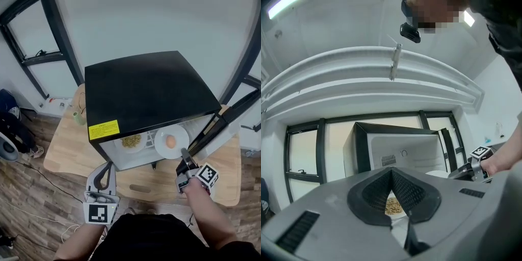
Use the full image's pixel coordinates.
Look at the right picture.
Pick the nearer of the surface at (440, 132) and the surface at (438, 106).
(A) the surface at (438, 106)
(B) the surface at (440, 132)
B
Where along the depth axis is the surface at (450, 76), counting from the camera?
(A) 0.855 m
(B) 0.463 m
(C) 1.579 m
A
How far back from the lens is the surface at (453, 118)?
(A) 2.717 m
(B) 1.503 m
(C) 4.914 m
B
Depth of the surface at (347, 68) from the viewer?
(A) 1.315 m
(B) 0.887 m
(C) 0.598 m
C
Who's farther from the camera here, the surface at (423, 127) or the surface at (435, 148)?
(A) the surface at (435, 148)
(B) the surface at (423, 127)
B
